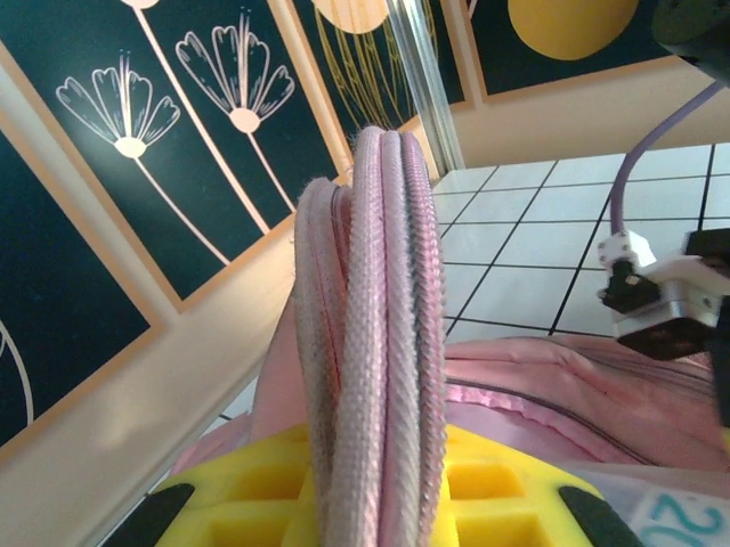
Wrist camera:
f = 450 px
- For the spot at (613, 457) and the spot at (592, 132), which is farther from the camera?
- the spot at (592, 132)
- how far away is the spot at (541, 391) from the camera in this shot
- 30.6 centimetres
- Determine the distance from the spot at (29, 409) to the spot at (541, 391).
- 43.3 centimetres
- What is the Euclidean distance between the spot at (404, 172) and the spot at (592, 132)?
- 77.6 centimetres
- Could you work out the distance between the spot at (159, 294) and the spot at (613, 457)?
- 43.8 centimetres
